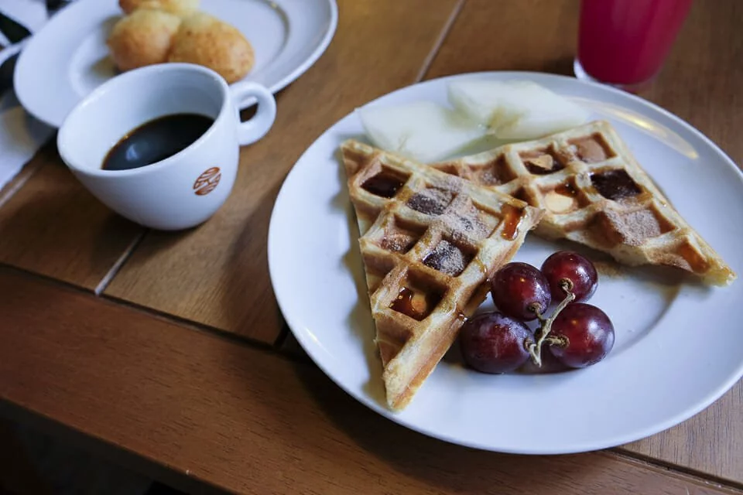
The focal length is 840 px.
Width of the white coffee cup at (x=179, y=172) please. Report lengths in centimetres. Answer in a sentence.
The physical width of the white coffee cup at (x=179, y=172) comes out to 7.6 centimetres.

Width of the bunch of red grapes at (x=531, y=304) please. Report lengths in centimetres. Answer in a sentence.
The physical width of the bunch of red grapes at (x=531, y=304) comes out to 5.7 centimetres.

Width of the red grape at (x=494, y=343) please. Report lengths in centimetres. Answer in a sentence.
The physical width of the red grape at (x=494, y=343) comes out to 2.2 centimetres.

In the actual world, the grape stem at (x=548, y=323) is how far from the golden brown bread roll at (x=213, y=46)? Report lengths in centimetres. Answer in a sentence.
The estimated distance from the golden brown bread roll at (x=213, y=46) to the grape stem at (x=548, y=323) is 24.9 centimetres.

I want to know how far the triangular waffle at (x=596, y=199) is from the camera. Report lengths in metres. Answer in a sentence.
In camera coordinates, the triangular waffle at (x=596, y=199) has a depth of 0.369 metres.

